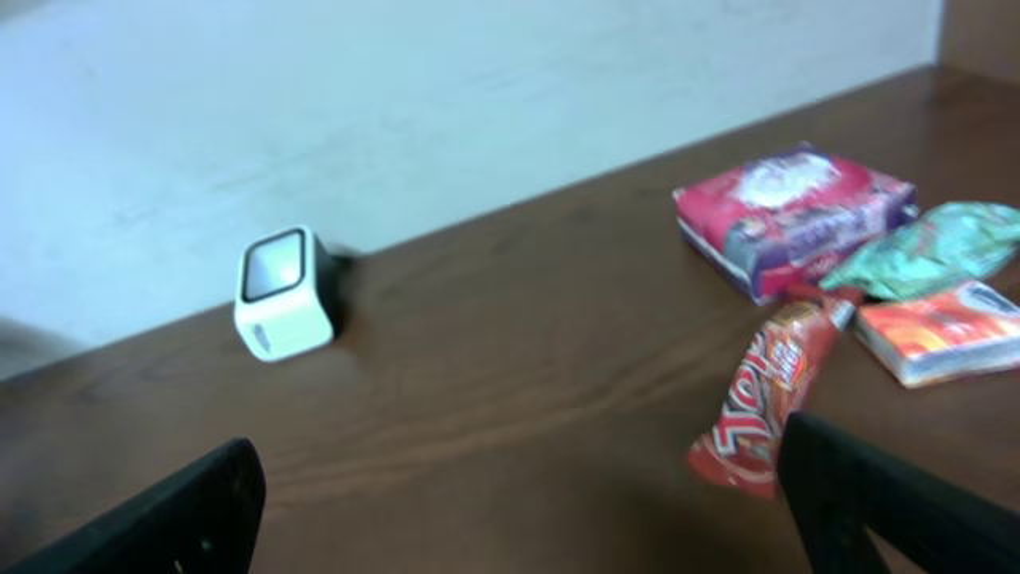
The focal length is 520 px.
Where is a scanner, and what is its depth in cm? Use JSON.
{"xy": [286, 294], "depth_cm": 49.2}
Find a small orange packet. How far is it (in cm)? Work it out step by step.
Position in the image: (941, 332)
Edge pixels: (933, 295), (949, 378)
Size in the image = sqrt((949 - 933)^2 + (378 - 295)^2) = 85 px
Actual size ≈ 5.1 cm
Depth = focal length * actual size / size in the image = 520 * 5.1 / 85 = 31.2 cm
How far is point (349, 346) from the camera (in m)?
0.51
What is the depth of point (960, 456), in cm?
27.0
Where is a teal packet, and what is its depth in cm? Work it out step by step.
Position in the image: (923, 252)
Edge pixels: (911, 221), (933, 292)
Size in the image = sqrt((933 - 911)^2 + (292 - 221)^2) = 74 px
Actual size ≈ 5.0 cm
Depth = focal length * actual size / size in the image = 520 * 5.0 / 74 = 35.1 cm
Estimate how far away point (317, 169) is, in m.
0.58
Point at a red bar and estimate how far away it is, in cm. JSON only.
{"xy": [770, 396], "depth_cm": 31.3}
